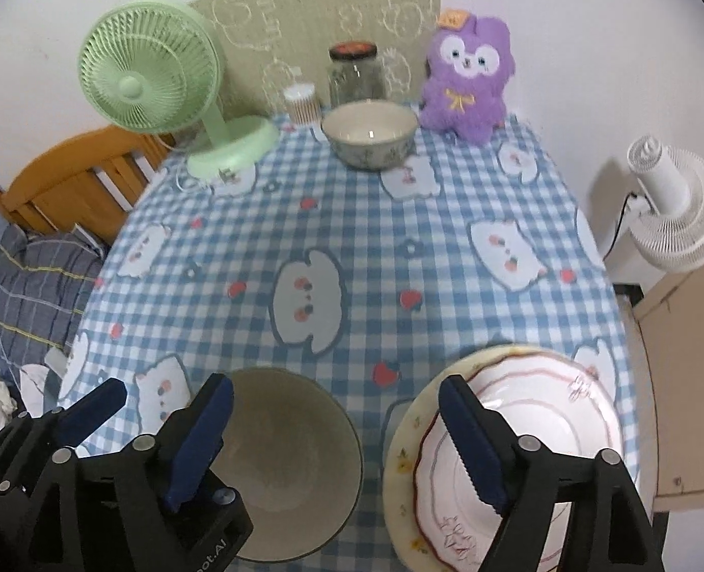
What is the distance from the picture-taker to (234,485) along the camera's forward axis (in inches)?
7.11

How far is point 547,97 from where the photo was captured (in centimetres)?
43.8

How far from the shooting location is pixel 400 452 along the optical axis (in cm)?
19.6

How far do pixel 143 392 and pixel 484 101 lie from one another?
0.582 meters

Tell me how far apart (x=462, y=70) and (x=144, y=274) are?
0.531 m

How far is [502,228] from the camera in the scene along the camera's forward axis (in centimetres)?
34.3

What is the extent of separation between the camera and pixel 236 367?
28.3 centimetres

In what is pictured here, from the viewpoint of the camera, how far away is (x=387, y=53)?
1.387 feet

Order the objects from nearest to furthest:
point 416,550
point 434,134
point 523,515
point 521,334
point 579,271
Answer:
point 523,515
point 416,550
point 521,334
point 579,271
point 434,134

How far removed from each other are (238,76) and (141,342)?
1.574ft

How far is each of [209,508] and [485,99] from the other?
0.515 meters

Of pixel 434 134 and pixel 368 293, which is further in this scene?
pixel 434 134

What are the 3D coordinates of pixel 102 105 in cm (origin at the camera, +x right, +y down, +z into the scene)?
(-33.2, -25.1, 26.8)

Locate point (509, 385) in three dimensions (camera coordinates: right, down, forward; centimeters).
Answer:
(12.1, 7.4, 20.9)

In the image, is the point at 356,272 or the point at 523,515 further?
the point at 356,272

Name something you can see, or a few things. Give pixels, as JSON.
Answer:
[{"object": "floral bowl", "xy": [370, 134]}]

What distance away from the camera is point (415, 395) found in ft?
0.838

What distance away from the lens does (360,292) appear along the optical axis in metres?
0.314
